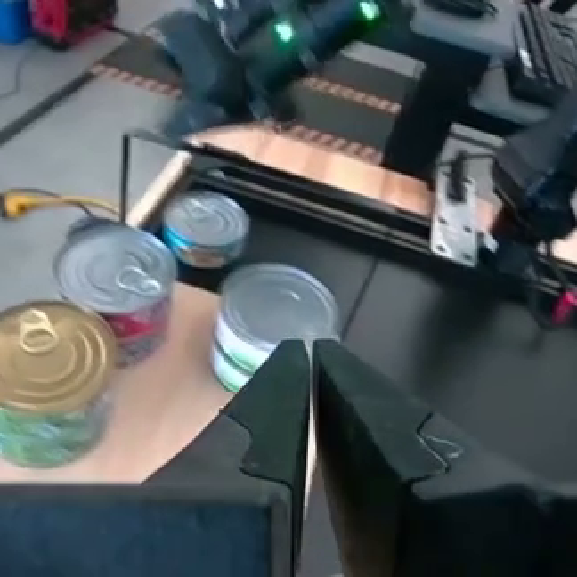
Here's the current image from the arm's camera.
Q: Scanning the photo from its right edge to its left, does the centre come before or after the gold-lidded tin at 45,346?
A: before
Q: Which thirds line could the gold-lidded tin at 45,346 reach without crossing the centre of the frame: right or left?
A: left
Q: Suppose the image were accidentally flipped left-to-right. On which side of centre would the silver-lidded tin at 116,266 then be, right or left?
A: right
